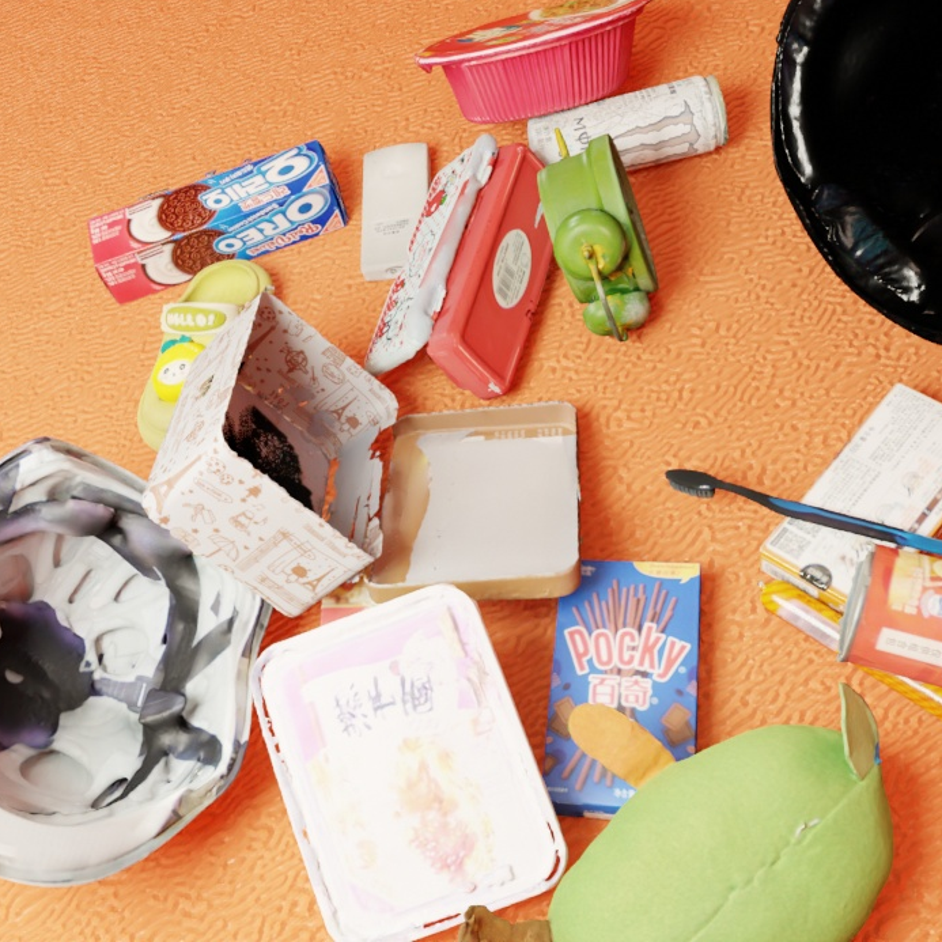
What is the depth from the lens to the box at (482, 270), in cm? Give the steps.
Opposite edges: (535, 156), (458, 387)
Actual size across the line of sight ~ 18.1 cm
Size in pixels = sqrt((535 - 458)**2 + (387 - 156)**2) = 243 px
Focal length ~ 1250 px
Depth = focal length * actual size / size in pixels = 1250 * 18.1 / 243 = 93.1 cm
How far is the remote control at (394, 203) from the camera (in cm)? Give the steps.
Opposite edges: (393, 145), (390, 281)
Actual size across the line of sight ~ 11.0 cm
Size in pixels = sqrt((393 - 390)**2 + (281 - 145)**2) = 136 px
Depth = focal length * actual size / size in pixels = 1250 * 11.0 / 136 = 101.1 cm
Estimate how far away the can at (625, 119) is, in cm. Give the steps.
Opposite edges: (533, 153), (725, 105)
Actual size across the line of sight ~ 15.4 cm
Size in pixels = sqrt((725 - 533)**2 + (153 - 105)**2) = 198 px
Depth = focal length * actual size / size in pixels = 1250 * 15.4 / 198 = 97.2 cm
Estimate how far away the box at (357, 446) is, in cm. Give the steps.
Opposite edges: (154, 457), (577, 457)
Actual size across the line of sight ~ 27.0 cm
Size in pixels = 577 - 154 = 423 px
Depth = focal length * actual size / size in pixels = 1250 * 27.0 / 423 = 79.8 cm
